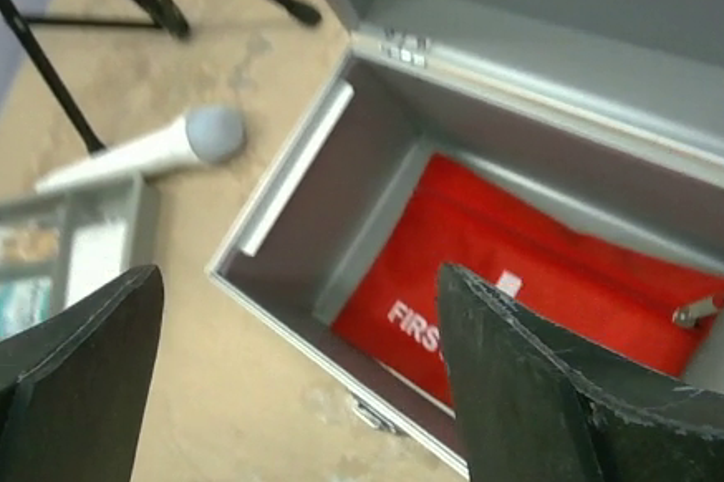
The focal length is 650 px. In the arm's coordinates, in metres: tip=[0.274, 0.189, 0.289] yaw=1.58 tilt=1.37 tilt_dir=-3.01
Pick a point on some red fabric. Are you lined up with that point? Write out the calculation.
Red fabric: pixel (617, 297)
Spot straight below the gripper: (545, 422)
Error right in the picture ~ 0.052 m
Error up in the picture ~ 0.053 m
Picture right, in the arm's axes = (cos(yaw), sin(yaw)) = (cos(1.58), sin(1.58)) = (-0.009, 1.000)
Picture up, in the arm's axes = (-sin(yaw), cos(yaw)) = (-1.000, -0.009)
Move = error right * picture right + error up * picture up = 0.052 * (-0.009, 1.000) + 0.053 * (-1.000, -0.009) = (-0.053, 0.052) m
Target = tip + move = (0.274, 0.189) + (-0.053, 0.052) = (0.221, 0.241) m
Length of the move = sqrt((-0.053)**2 + 0.052**2) = 0.074 m
Lined up (within 0.02 m)? 0.074 >= 0.02, so no
